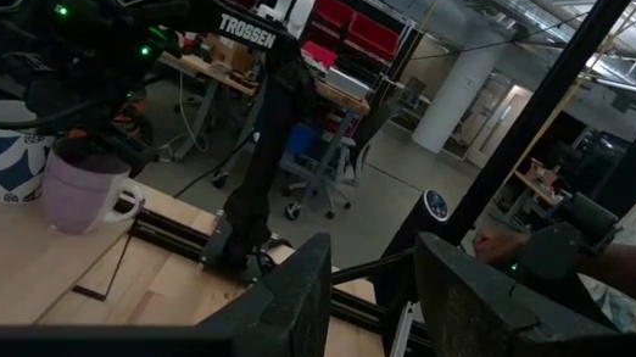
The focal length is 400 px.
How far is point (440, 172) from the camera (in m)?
5.387
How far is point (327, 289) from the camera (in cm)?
9.8
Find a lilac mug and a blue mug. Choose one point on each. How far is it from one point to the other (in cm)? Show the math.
Lilac mug: pixel (87, 174), depth: about 45.1 cm
Blue mug: pixel (14, 151), depth: about 45.3 cm
Difference in the image plane: about 9.1 cm
Depth difference = 45.3 - 45.1 = 0.2 cm
Distance = sqrt(difference in the image plane^2 + depth difference^2) = sqrt(9.1^2 + 0.2^2) = 9.1 cm
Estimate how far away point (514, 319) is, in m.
0.061
